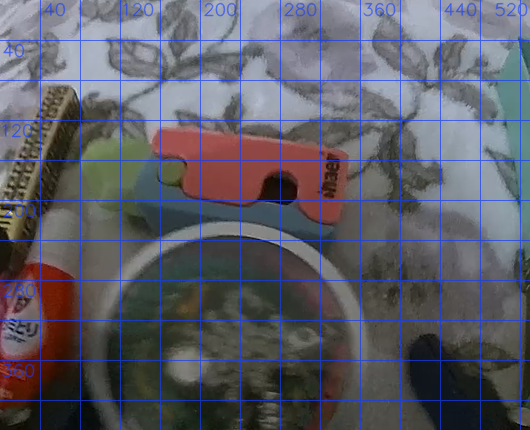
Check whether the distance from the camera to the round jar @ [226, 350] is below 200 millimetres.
yes
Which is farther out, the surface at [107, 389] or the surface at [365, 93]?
surface at [365, 93]
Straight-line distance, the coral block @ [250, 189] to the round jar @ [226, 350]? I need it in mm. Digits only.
54
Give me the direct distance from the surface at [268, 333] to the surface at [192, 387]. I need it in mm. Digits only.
22
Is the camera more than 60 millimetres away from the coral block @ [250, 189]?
yes
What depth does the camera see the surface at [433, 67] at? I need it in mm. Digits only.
175
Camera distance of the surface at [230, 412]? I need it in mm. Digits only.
77
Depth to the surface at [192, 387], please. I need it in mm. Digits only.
80
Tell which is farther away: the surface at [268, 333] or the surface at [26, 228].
surface at [26, 228]
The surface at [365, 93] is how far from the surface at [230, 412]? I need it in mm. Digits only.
144
